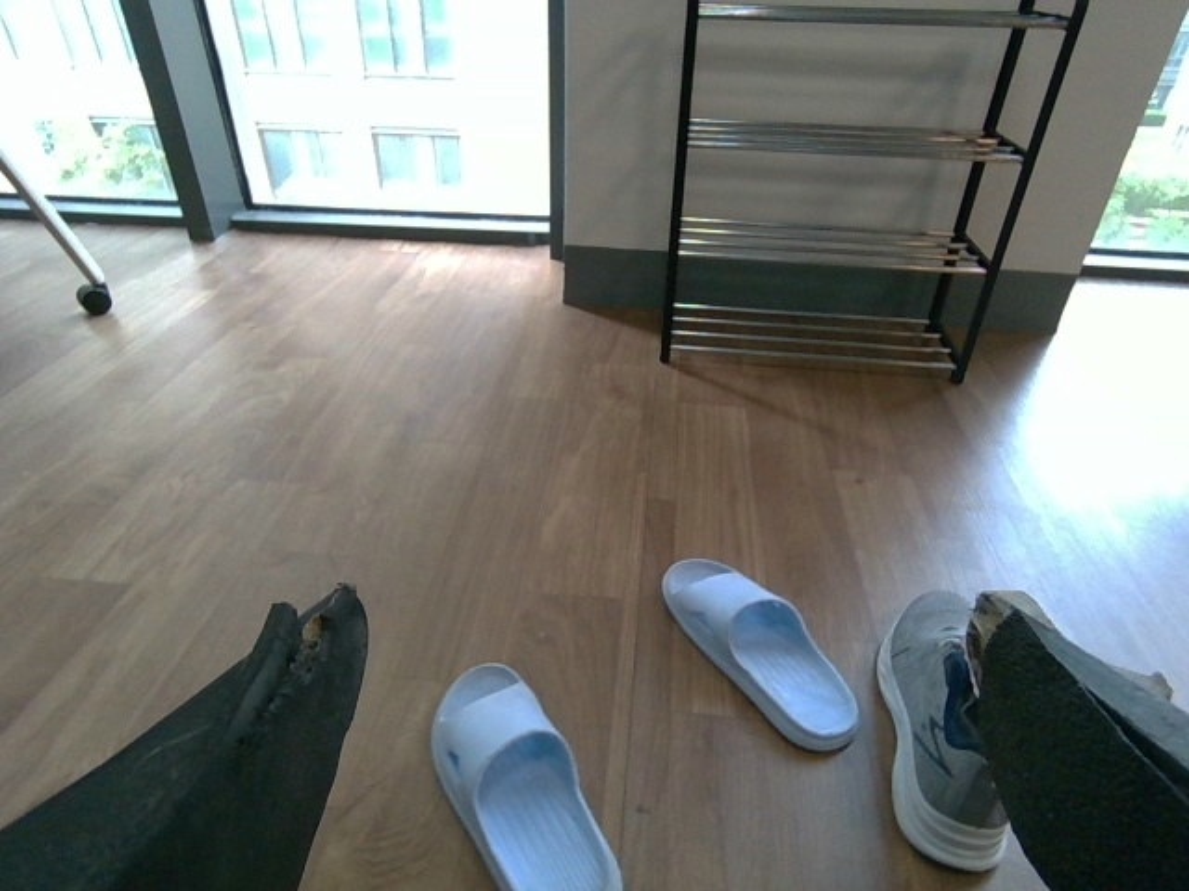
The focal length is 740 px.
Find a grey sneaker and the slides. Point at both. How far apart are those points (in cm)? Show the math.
Grey sneaker: at (929, 734), depth ≈ 59.6 cm
Slides: at (524, 782), depth ≈ 57.8 cm
Difference in the image plane ≈ 32.8 cm
Depth difference = 59.6 − 57.8 = 1.8 cm
Distance = √(difference in the image plane² + depth difference²) = √(32.8² + 1.8²) = 32.8 cm
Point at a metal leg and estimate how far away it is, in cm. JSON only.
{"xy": [91, 296], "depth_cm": 143.7}
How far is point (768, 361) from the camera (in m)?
1.265
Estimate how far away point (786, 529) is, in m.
0.879
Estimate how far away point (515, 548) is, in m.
0.852
